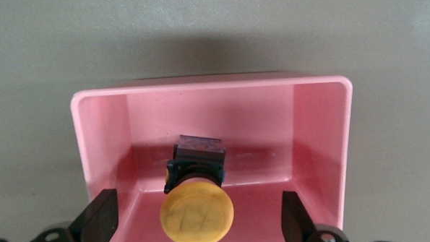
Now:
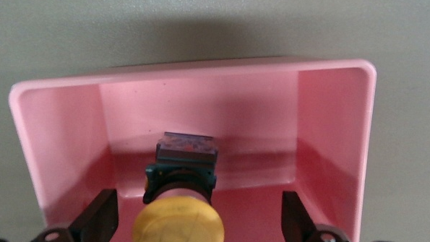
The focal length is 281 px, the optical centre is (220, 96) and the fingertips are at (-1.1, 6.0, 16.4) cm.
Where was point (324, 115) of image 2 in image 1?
[314, 121]
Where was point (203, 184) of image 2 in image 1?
[215, 176]
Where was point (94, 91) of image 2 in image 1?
[123, 100]
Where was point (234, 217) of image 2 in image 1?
[240, 209]
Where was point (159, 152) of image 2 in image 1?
[177, 151]
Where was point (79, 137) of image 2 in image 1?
[112, 137]
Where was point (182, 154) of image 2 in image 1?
[196, 152]
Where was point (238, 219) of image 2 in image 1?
[244, 211]
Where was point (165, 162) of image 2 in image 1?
[183, 159]
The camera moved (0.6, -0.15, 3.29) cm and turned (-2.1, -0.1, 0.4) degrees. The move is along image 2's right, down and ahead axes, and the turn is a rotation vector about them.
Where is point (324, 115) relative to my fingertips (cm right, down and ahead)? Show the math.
In image 1: (314, 121)
Lens distortion: small, but the shift is too small to rely on once the turn is undone
Depth by eye ~ 15.6 cm
Right of the camera = (x - centre x) * depth / focal length = (324 - 220) * 15.6 / 281 = 5.8 cm
Down from the camera = (y - centre y) * depth / focal length = (115 - 96) * 15.6 / 281 = 1.1 cm
From the fingertips = (right, down, depth) - fingertips = (5.8, 1.1, 15.6) - (-1.1, 6.0, 16.4) = (6.9, -4.9, -0.8) cm
Is that point where the fingertips would close? no
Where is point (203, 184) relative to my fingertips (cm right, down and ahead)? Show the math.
In image 1: (215, 176)
Lens distortion: small
With the camera's turn undone = (215, 176) rotated by (2.1, 0.1, -0.4) degrees = (216, 165)
Disparity in y = 165 - 184 = -19 px
Pixels from centre = 165 - 96 = 69 px
Depth = (focal length * move down - pixels from centre * move ahead) / disparity = (281 * (-0.15) - 69 * 3.29) / (-19) = (-42.15 - 227.01) / (-19) = -269.16 / (-19) = 14.2 cm
Right of the camera = (x - centre x) * depth / focal length = (203 - 220) * 14.2 / 281 = -0.9 cm
Down from the camera = (y - centre y) * depth / focal length = (184 - 96) * 14.2 / 281 = 4.4 cm
From the fingertips = (right, down, depth) - fingertips = (-0.9, 4.4, 14.2) - (-1.1, 6.0, 16.4) = (0.2, -1.6, -2.2) cm
Is that point where the fingertips would close? maybe
